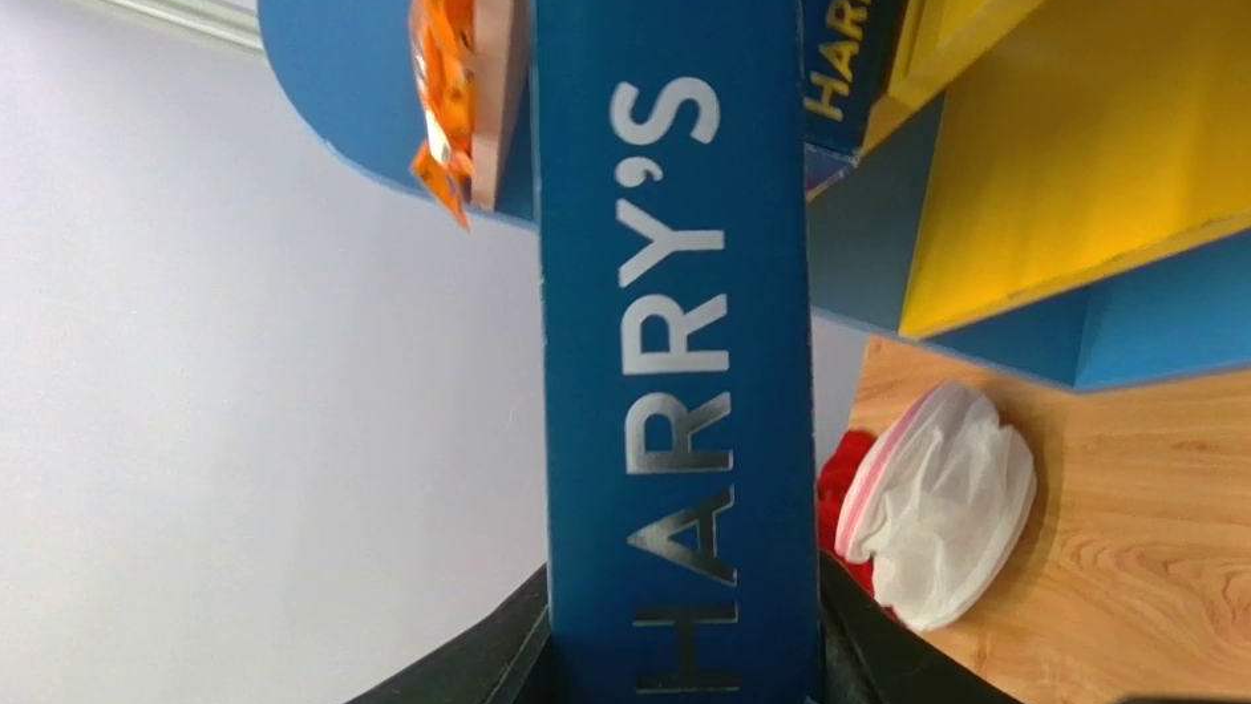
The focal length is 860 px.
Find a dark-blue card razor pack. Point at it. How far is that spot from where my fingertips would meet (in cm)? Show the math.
Where the fingertips would meet: at (685, 559), depth ≈ 14.9 cm
Dark-blue card razor pack: at (667, 63), depth ≈ 10.3 cm
Ahead = object depth - fingertip depth = 10.3 - 14.9 = -4.6 cm
Right of the fingertips ≈ -0.2 cm
Down from the fingertips ≈ -6.5 cm
Distance = √(ahead² + right² + down²) = √((-4.6)² + (-0.2)² + (-6.5)²) = 8.0 cm
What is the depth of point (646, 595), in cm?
10.6
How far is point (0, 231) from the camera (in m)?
0.777
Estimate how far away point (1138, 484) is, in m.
0.504
